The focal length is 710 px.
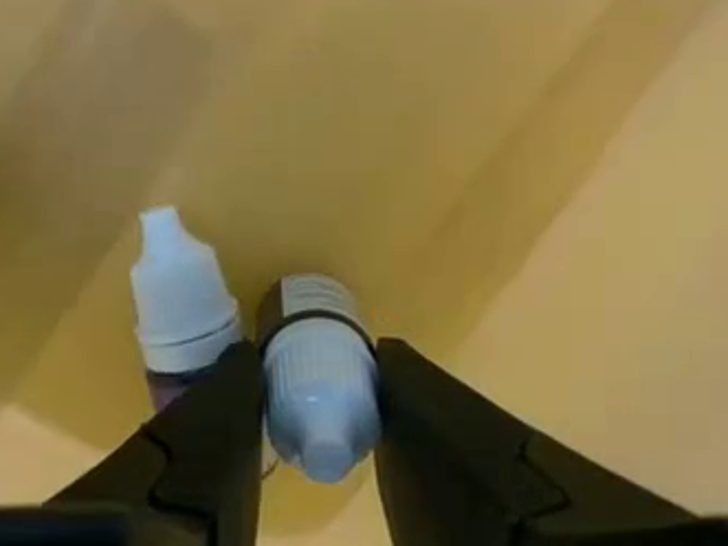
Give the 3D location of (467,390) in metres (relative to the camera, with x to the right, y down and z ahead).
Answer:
(0.012, 0.014, 0.090)

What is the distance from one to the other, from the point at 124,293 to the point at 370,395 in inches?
2.13

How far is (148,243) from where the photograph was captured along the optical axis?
117 millimetres

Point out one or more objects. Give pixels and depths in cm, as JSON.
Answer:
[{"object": "small food coloring bottle", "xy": [317, 397], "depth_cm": 9.0}]

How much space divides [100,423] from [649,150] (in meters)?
0.11

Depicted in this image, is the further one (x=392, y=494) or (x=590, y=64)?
(x=590, y=64)

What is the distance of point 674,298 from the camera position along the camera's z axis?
13.8 cm

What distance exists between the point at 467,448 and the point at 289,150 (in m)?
0.07

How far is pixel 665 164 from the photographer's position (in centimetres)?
13.1

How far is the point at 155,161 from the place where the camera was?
0.12 metres

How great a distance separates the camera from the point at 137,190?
119 mm

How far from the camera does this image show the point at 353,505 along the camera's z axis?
14.2 cm

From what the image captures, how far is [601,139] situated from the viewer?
12.8 centimetres

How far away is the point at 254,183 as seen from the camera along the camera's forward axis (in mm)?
121

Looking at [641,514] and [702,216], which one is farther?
[702,216]

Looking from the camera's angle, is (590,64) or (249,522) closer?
(249,522)

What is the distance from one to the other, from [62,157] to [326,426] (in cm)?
6.6

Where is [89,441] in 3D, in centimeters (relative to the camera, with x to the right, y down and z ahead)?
(-5.2, 3.2, 13.1)
